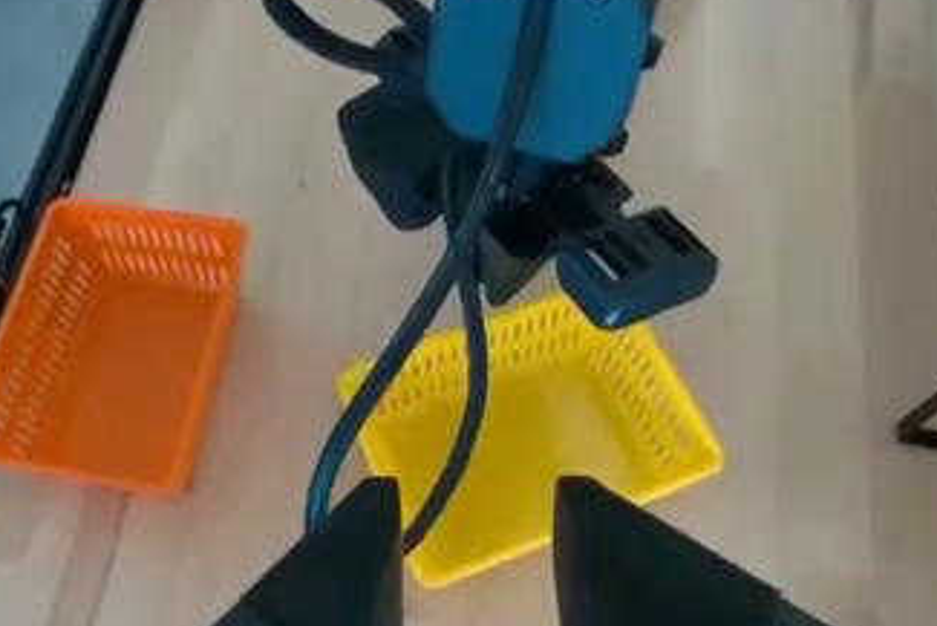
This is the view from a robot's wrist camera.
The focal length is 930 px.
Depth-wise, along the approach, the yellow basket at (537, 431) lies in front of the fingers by 35.5 centimeters.
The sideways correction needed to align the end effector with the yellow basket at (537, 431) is 7.7 centimeters right.
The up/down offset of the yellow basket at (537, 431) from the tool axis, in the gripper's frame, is 15.6 centimeters down.
